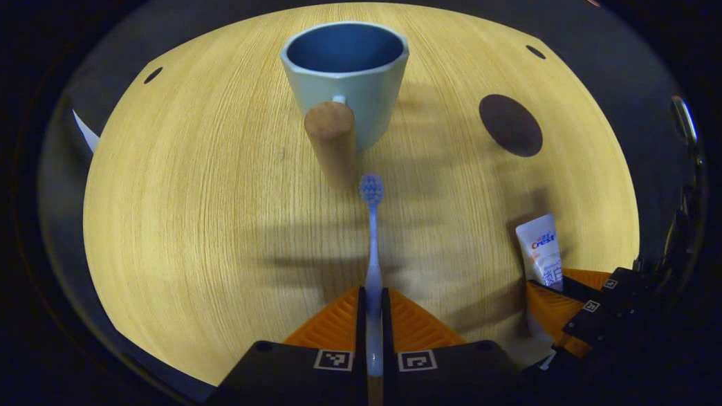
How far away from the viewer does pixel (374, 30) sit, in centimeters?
~12.1 cm
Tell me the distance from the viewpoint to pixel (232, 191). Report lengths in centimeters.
~18.6 cm
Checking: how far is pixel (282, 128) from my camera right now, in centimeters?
~19.8 cm
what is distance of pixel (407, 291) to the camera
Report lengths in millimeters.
~172 mm
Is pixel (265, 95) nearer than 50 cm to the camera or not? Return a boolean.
True
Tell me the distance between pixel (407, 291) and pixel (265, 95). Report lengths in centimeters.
~26.8 cm
